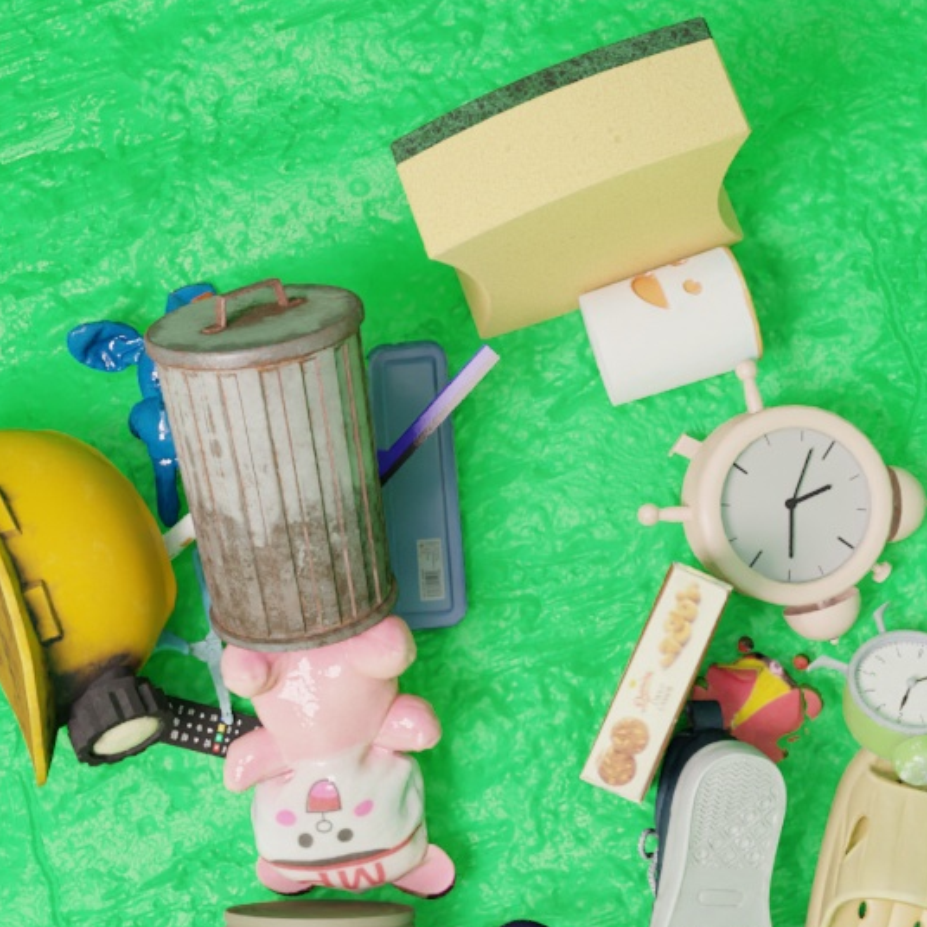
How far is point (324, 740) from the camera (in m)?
0.991
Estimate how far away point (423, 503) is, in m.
1.054
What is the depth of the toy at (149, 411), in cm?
112.8
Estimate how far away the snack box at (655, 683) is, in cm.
101.2
